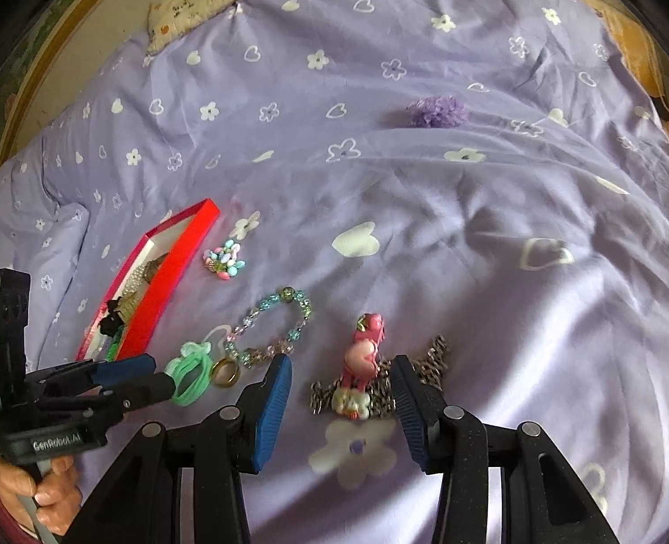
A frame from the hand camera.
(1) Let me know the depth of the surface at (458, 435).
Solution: about 6.1cm
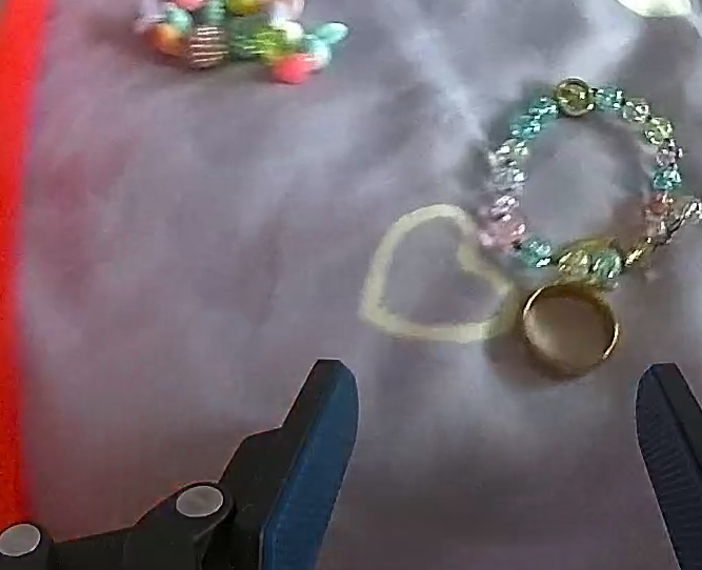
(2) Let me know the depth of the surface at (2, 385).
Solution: about 13.2cm
